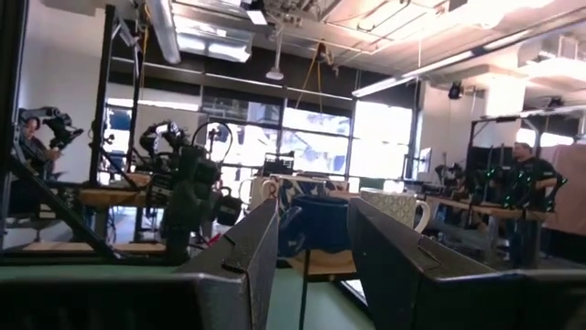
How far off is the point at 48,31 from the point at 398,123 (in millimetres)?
4661

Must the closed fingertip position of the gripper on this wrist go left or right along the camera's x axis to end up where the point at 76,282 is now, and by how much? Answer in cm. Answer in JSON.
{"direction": "left", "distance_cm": 3.6}

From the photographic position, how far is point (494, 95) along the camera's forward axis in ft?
14.47

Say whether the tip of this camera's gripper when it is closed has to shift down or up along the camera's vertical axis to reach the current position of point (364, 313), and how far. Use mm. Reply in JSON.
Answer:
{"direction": "down", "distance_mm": 253}

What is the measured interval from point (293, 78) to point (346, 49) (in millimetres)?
887

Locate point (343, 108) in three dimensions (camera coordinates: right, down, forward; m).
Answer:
(0.808, -0.917, 4.734)

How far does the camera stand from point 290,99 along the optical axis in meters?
4.57

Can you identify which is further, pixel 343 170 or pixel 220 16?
pixel 343 170

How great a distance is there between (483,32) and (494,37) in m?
0.17

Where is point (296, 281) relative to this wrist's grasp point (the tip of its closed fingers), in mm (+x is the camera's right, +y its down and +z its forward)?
(-4, 235, 540)

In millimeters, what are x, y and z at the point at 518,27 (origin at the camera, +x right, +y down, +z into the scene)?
(2573, -1575, 3349)

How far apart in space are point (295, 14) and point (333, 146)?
199.6 cm

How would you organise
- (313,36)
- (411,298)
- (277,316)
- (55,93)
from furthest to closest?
(313,36) > (55,93) > (277,316) > (411,298)

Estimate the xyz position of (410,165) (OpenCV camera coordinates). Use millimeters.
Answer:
(1877, -13, 4731)

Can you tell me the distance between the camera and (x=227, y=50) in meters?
4.11

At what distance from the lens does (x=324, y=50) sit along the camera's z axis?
170.69 inches

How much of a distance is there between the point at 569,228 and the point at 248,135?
12.229 ft

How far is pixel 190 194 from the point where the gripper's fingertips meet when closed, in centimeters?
46.8

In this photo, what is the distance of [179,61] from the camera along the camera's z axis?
4186mm

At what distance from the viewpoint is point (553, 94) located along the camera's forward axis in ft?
14.38

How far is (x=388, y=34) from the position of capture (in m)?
3.82

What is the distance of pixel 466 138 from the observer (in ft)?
15.16

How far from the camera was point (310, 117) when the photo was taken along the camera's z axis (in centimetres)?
463.5

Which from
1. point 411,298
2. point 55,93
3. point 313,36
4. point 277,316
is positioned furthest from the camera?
point 313,36

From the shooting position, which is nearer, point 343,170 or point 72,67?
point 72,67

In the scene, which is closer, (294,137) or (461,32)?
(461,32)

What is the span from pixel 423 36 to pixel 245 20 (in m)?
2.25
